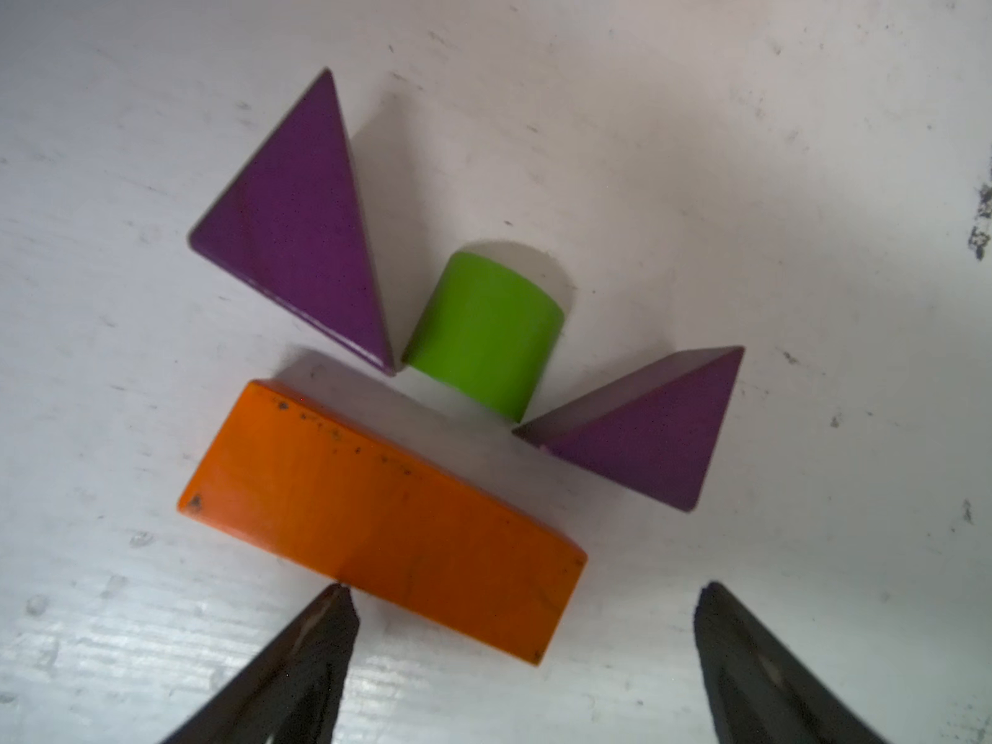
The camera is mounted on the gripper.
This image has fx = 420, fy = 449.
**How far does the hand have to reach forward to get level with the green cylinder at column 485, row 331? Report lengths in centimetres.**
The green cylinder at column 485, row 331: 3.0 centimetres.

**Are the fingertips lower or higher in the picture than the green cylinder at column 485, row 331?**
In the picture, the fingertips appear lower than the green cylinder at column 485, row 331.

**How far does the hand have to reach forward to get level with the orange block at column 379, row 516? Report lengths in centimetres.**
The orange block at column 379, row 516: 0.8 centimetres.

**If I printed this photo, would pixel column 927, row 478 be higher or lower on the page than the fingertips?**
In the photo, pixel column 927, row 478 appears higher than the fingertips.

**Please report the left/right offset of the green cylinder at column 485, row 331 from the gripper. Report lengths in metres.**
Approximately 0.010 metres left.

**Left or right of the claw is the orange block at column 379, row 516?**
My answer: left.

